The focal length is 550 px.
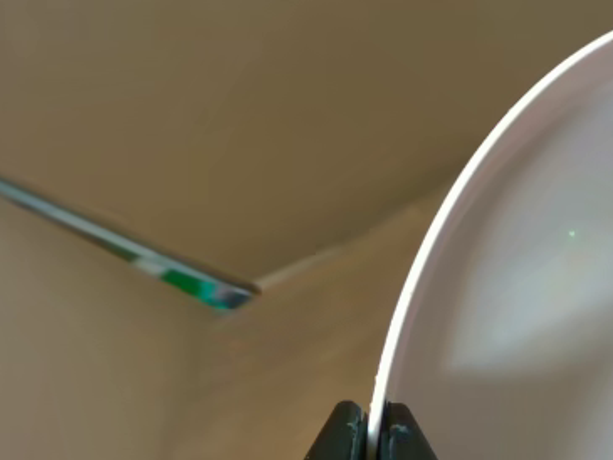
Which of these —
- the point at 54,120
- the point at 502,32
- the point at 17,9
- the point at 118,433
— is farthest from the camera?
the point at 118,433

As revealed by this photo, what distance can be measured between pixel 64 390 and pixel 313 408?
39.9 centimetres

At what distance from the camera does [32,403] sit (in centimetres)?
78.3

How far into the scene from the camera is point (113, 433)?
82.5 centimetres

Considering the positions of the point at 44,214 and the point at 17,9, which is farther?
the point at 44,214

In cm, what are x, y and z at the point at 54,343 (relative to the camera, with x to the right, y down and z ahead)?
(-36.1, 16.5, 83.4)

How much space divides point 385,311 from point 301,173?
0.681ft

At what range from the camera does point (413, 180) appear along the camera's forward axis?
2.185 feet

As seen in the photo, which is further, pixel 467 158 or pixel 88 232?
pixel 88 232

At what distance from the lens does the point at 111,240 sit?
0.933 m

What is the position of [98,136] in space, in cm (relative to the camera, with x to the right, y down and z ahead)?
(-25.7, -11.6, 71.8)

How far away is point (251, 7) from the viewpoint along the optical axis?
0.512 m

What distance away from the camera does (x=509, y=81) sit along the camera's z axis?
0.521m

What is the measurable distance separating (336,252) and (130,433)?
0.413 meters

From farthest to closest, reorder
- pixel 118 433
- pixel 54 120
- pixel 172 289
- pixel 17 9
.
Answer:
1. pixel 172 289
2. pixel 118 433
3. pixel 54 120
4. pixel 17 9

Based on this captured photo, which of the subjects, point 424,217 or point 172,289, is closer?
point 424,217

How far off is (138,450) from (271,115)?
21.43 inches

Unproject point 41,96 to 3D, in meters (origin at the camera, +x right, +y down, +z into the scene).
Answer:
(-0.306, -0.155, 0.676)

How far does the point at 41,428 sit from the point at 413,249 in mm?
562

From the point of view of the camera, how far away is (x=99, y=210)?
86.3cm

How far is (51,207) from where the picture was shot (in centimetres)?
87.4

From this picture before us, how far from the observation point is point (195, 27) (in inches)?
21.46

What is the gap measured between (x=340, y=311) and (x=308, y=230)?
16.2 centimetres
